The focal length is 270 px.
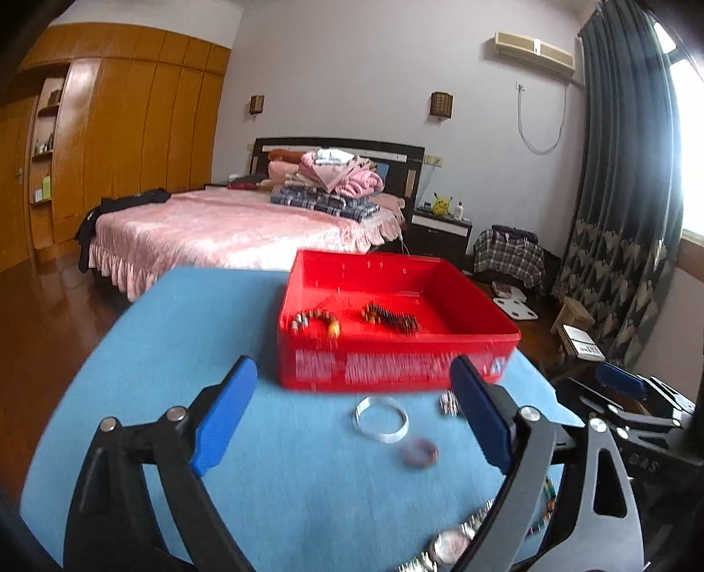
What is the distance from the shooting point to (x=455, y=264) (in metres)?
2.023

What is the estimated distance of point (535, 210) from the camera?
196.1 cm

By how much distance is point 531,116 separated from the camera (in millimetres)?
1657

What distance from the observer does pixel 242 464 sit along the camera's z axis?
0.153 meters

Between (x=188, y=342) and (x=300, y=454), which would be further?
(x=188, y=342)

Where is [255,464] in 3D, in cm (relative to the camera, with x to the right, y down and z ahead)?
(-7.1, 12.7, 15.6)

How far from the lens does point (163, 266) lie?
27.89 inches

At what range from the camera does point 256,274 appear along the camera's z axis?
1.528 ft

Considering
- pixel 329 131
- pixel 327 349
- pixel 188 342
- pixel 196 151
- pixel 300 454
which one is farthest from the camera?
pixel 196 151

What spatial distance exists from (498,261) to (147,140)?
3.798 m

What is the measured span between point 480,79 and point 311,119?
1.762 m

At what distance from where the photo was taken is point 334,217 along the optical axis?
136.6 centimetres

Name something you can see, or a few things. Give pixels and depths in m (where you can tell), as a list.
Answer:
- blue-covered bench [185,335]: 0.274 m
- wooden wardrobe [132,119]
- clear bangle [382,419]
- pink bed [229,229]: 0.870 m
- silver watch [449,541]
- small pinkish ring-shaped bracelet [420,453]

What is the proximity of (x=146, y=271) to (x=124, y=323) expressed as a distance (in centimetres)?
67.8

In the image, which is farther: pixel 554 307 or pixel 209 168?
pixel 209 168

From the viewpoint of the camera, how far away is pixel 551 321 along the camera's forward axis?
5.242 ft

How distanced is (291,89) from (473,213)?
2375 mm

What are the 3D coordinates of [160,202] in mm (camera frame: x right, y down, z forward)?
(-1269, -569, 1374)
